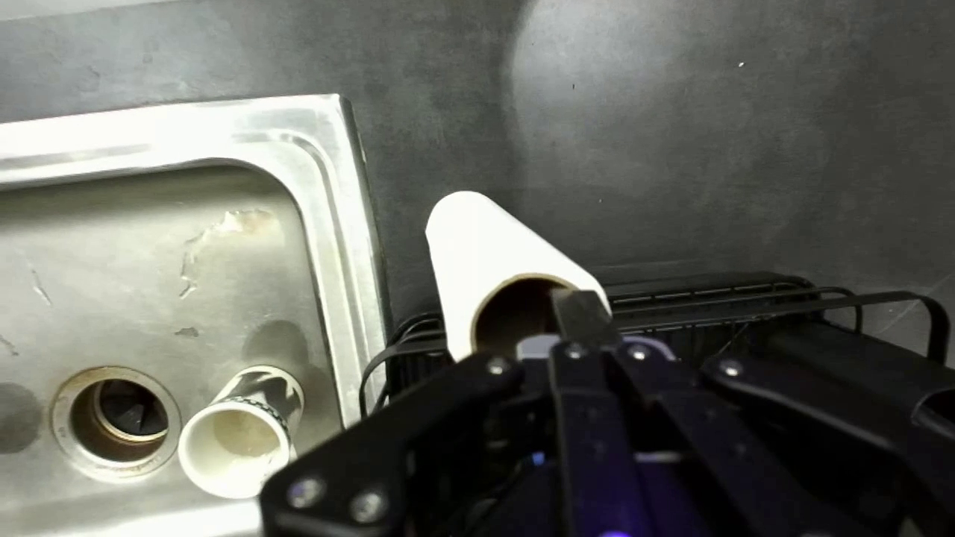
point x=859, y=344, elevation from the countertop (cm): 10.5
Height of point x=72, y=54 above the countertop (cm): 0.0
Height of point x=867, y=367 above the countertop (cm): 12.6
